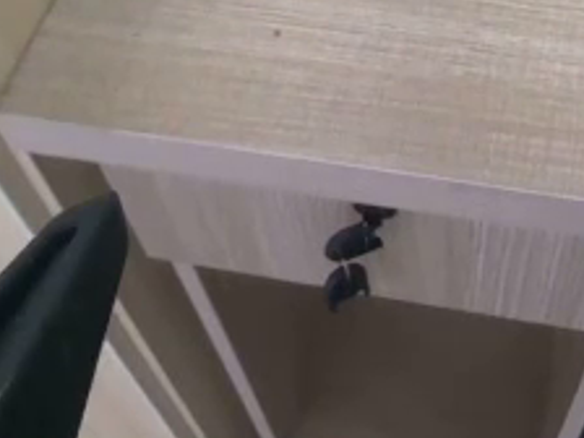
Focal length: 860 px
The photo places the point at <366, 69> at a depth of 38 cm.
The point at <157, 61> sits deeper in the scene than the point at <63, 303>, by 28 cm.
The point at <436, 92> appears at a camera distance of 36 cm.
